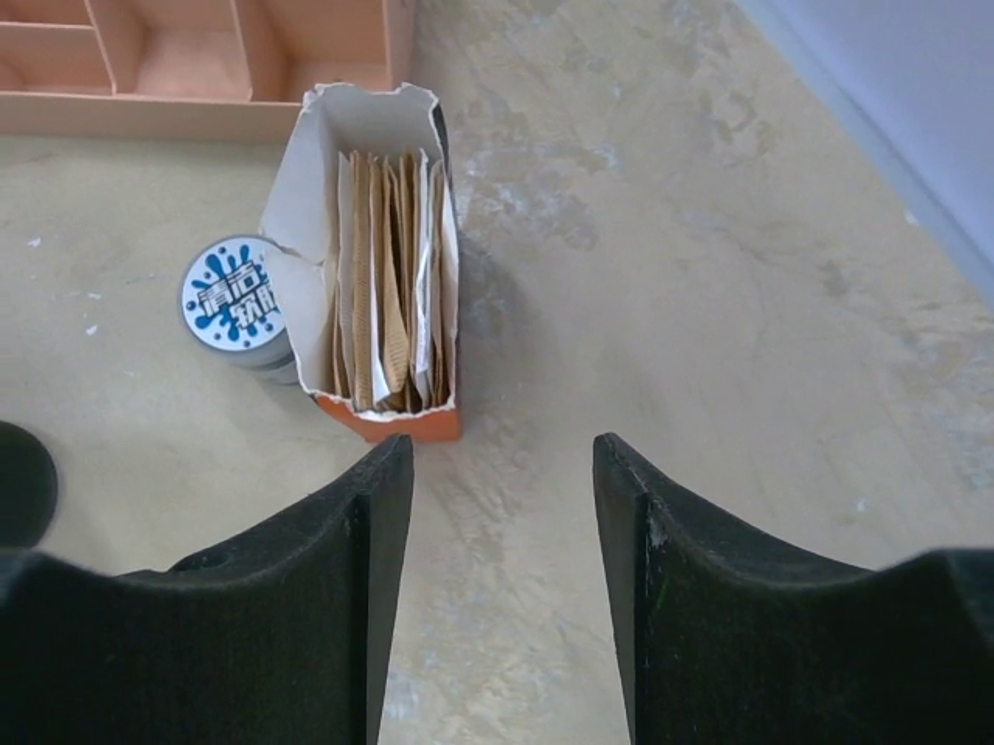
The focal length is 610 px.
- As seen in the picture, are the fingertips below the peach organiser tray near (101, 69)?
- yes
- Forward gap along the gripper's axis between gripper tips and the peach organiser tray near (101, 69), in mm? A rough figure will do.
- 296 mm
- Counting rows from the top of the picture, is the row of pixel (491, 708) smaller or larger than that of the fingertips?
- larger
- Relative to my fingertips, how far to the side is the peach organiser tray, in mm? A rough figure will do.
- 245 mm to the left
